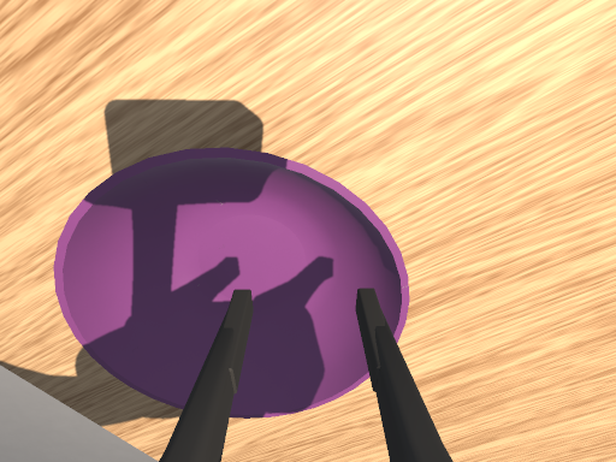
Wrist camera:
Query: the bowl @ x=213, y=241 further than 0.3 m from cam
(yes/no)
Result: no
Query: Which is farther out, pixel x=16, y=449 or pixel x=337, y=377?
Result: It would be pixel x=16, y=449.
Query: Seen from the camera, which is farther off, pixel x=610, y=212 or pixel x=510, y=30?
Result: The more distant is pixel x=610, y=212.
